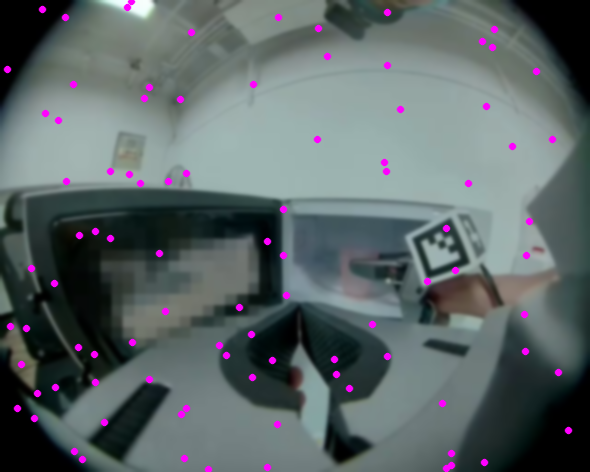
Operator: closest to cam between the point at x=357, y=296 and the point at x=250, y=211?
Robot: point at x=250, y=211
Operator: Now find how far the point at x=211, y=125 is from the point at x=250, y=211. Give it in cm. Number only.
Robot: 176.1
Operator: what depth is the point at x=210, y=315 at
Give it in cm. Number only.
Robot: 17.3
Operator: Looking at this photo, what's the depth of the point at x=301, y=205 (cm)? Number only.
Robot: 27.1
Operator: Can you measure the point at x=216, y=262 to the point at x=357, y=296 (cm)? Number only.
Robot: 28.6
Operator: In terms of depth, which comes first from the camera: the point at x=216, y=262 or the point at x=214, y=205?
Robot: point at x=214, y=205
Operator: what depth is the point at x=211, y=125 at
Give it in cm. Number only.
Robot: 116.5
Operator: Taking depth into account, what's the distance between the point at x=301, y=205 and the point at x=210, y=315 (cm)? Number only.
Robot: 24.8
